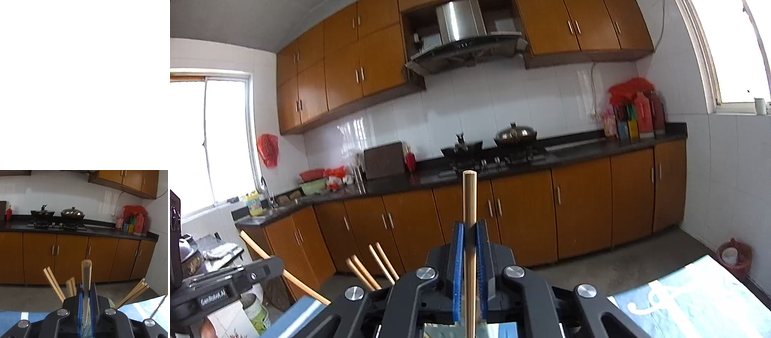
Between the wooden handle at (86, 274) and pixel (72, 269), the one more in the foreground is the wooden handle at (86, 274).
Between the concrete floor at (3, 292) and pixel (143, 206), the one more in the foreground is the concrete floor at (3, 292).
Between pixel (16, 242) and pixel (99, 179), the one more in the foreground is pixel (16, 242).
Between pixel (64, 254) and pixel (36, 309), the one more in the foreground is pixel (36, 309).
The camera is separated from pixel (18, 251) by 4.3 feet.
